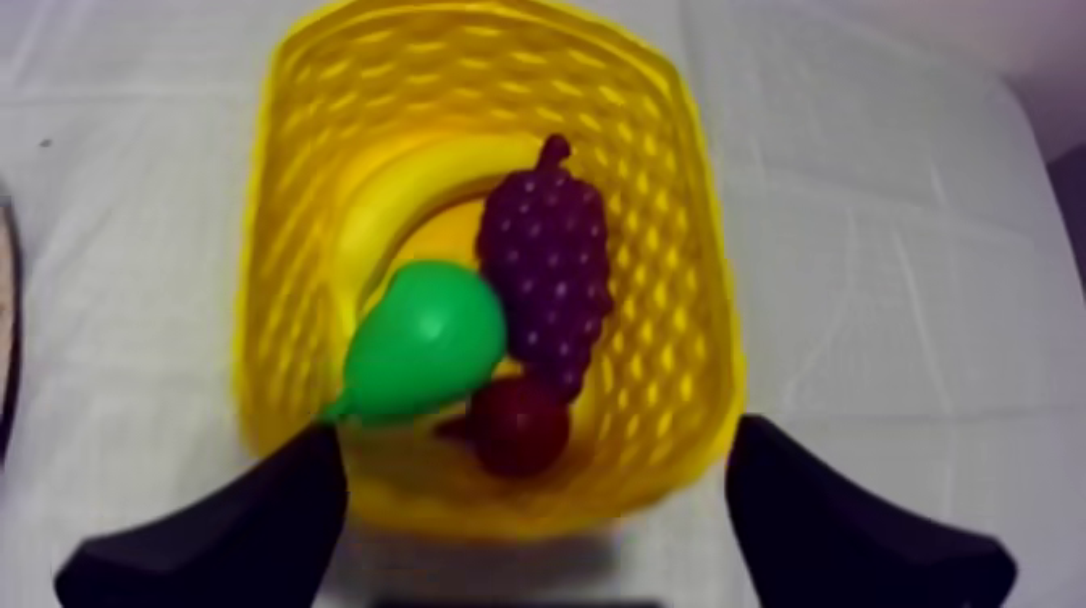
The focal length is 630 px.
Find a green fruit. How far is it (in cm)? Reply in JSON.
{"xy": [427, 343], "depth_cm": 23.6}
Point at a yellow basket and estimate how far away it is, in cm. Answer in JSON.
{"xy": [398, 70], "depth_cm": 26.9}
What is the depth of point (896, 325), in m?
0.392
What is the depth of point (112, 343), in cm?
25.2
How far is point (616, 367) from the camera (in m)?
0.302
